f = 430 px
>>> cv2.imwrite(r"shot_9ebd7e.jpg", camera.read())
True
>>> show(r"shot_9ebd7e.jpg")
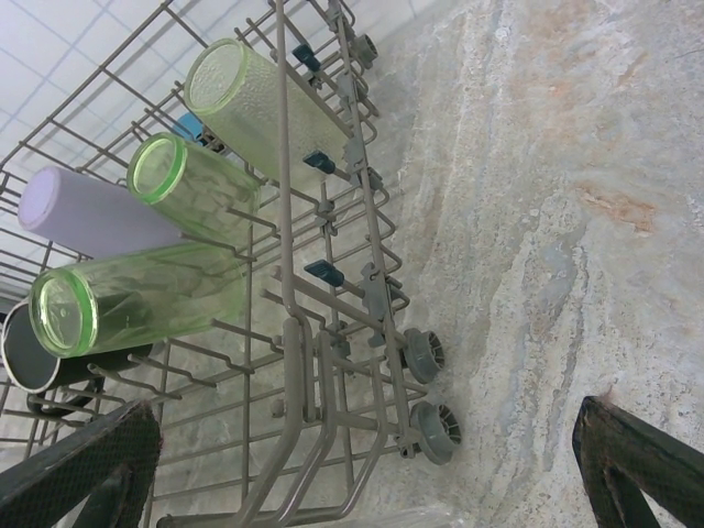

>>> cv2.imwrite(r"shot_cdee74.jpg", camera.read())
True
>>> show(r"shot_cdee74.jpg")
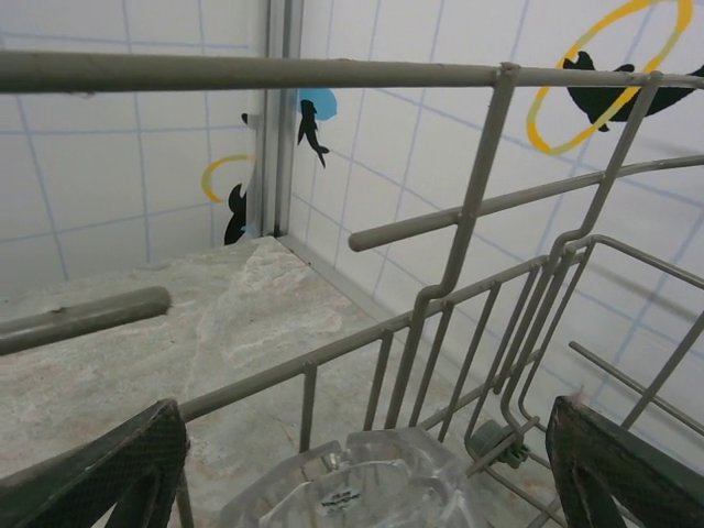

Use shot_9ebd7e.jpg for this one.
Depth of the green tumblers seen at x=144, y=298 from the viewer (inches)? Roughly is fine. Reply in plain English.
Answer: The green tumblers seen at x=144, y=298 sits about 12 in away.
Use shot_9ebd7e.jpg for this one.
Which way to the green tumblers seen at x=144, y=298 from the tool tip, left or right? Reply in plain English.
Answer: Going by the photo, left.
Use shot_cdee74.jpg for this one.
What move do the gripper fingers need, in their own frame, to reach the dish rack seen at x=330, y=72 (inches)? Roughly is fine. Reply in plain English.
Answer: The fingertips need to go 0 in to the left, 3 in up and 1 in forward.
